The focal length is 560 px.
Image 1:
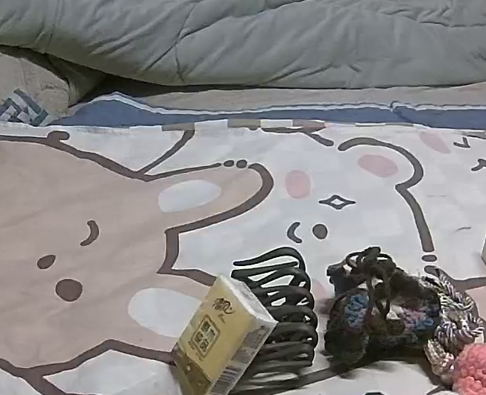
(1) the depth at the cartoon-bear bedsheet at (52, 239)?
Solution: Its depth is about 52.6 cm.
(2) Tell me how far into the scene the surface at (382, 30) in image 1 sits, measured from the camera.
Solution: About 87.3 cm.
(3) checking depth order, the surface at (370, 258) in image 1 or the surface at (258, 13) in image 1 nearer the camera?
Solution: That would be the surface at (370, 258) in image 1.
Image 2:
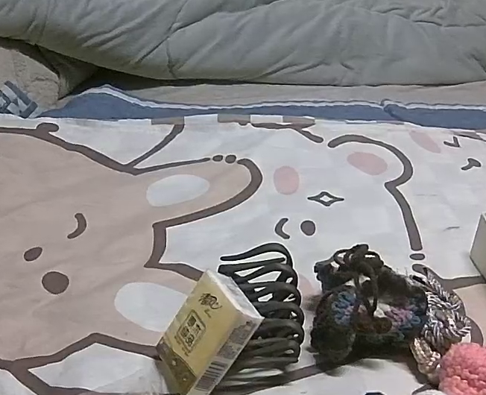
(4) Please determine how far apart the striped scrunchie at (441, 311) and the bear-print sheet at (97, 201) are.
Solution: That's roughly 35.5 cm.
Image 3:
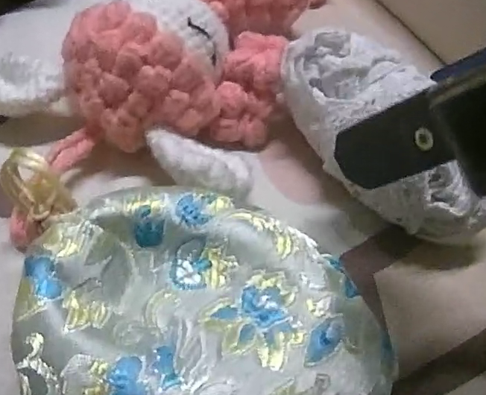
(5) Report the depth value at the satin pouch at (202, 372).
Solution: About 11.2 cm.
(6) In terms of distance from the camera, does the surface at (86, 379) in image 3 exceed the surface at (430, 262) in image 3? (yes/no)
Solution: no
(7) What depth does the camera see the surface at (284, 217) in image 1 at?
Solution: About 55.3 cm from the camera.
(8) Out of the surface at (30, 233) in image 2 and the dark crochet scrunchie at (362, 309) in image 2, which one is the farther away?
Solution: The surface at (30, 233) in image 2, by depth.
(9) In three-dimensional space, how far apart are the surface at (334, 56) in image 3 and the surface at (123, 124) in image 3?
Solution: Estimated: 7.1 cm.
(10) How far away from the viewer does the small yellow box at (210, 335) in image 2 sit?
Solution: Approximately 35.7 cm.
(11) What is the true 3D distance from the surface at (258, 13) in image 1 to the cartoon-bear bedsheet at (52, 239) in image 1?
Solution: Somewhere around 52.1 cm.
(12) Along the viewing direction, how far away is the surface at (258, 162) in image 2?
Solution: Somewhere near 62.1 cm.
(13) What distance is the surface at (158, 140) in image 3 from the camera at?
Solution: Roughly 16.8 cm.
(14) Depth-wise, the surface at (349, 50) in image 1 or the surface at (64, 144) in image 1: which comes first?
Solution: Going with the surface at (64, 144) in image 1.
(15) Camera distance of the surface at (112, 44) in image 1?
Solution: It's about 76.9 cm away.
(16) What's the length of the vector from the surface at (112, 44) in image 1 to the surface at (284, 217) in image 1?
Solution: About 39.5 cm.
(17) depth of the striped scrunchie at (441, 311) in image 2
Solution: The striped scrunchie at (441, 311) in image 2 sits about 40.0 cm away.
